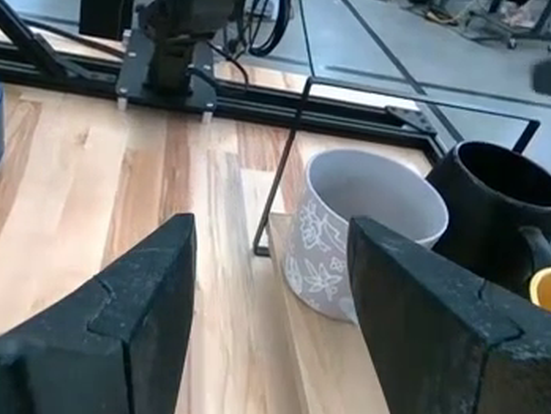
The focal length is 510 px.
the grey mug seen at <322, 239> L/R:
right
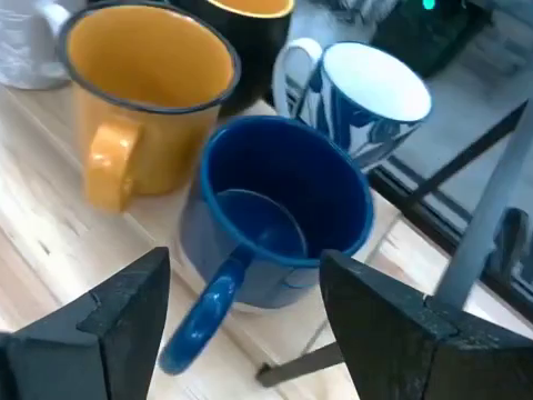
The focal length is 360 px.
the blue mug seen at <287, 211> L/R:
right
